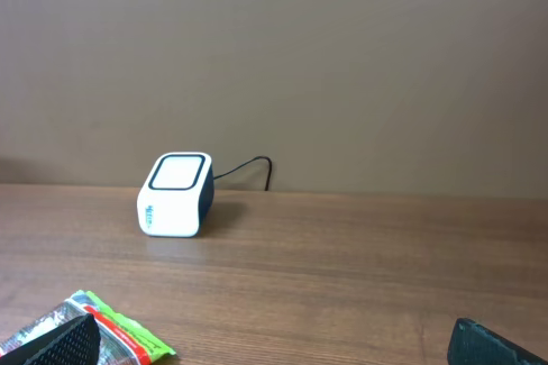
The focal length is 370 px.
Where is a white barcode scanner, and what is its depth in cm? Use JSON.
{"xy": [176, 194], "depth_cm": 49.7}
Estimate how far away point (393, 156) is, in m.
0.586
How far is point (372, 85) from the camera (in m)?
0.543
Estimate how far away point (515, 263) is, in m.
0.426
